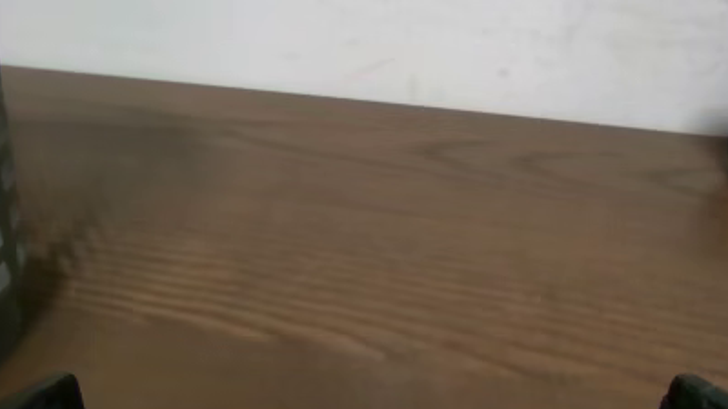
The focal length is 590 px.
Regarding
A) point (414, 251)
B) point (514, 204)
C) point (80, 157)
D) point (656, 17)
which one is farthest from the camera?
point (656, 17)

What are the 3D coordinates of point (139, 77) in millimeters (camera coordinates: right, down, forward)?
(-245, -139, 644)

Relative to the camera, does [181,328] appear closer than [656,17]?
Yes

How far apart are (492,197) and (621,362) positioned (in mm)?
174

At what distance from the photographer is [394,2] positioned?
1.832 feet

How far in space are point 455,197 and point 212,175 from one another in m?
0.196

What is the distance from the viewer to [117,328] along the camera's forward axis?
331 mm

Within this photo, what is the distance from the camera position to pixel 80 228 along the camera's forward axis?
41.1cm

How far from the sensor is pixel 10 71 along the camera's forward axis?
649 millimetres

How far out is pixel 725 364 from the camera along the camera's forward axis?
32.3cm

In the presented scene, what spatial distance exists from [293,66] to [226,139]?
123mm

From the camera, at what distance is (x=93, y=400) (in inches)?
11.37

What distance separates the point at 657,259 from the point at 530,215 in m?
0.092

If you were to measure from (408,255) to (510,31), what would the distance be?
27.5cm

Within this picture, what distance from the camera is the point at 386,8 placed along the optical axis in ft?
1.846

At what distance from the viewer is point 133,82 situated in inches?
25.10

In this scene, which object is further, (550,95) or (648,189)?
(550,95)

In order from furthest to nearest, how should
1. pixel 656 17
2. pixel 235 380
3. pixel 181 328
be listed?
pixel 656 17, pixel 181 328, pixel 235 380

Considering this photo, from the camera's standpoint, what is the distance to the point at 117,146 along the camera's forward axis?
51.5cm

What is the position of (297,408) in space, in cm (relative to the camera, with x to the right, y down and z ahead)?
(-3.2, 10.0, 29.0)

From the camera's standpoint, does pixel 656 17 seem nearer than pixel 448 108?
Yes

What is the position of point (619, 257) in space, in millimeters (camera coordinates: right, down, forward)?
(176, 36, 405)

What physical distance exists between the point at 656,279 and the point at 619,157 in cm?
17.6
